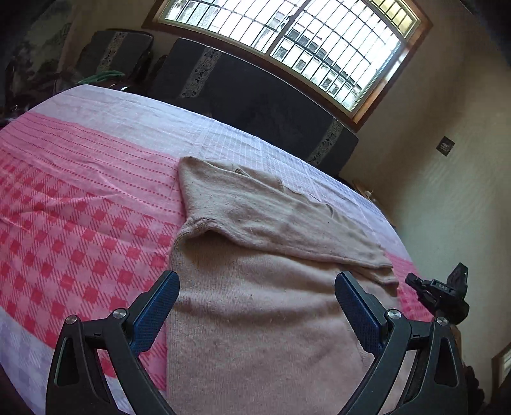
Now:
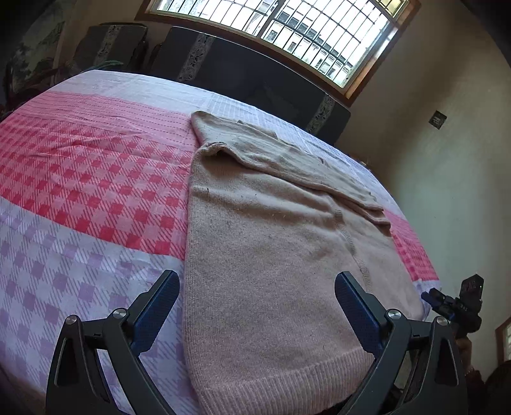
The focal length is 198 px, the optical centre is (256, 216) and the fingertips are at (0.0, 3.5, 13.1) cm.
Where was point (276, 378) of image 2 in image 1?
out of view
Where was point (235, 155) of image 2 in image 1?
[228, 234]
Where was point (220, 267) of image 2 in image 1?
[206, 398]
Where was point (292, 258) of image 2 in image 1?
[288, 370]
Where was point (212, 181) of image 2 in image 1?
[197, 277]
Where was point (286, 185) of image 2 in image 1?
[290, 267]
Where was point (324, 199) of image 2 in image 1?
[332, 275]
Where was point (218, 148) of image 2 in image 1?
[206, 229]
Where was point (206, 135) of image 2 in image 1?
[193, 200]
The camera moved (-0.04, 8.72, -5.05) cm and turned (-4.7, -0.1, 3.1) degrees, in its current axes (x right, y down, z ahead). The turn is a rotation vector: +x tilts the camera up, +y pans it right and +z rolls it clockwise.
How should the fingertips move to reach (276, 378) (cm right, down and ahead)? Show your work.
In image 1: out of view, so can't triangulate
Estimated depth ~ 10.8 cm
Right of the camera ~ 1.5 cm
Down from the camera ~ 12.0 cm
From the fingertips = (right, down, depth) - fingertips = (1.5, 12.0, 10.8) - (0.0, 3.5, 13.1) = (1.5, 8.5, -2.3) cm
Between the fingers? no
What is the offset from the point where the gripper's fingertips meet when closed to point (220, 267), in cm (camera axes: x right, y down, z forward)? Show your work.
In image 1: (206, 398)
Lens distortion: too large to triangulate
Estimated depth ~ 15.7 cm
Right of the camera ~ -2.9 cm
Down from the camera ~ 4.2 cm
From the fingertips = (right, down, depth) - fingertips = (-2.9, 4.2, 15.7) - (0.0, 3.5, 13.1) = (-2.9, 0.7, 2.6) cm
Between the fingers? no
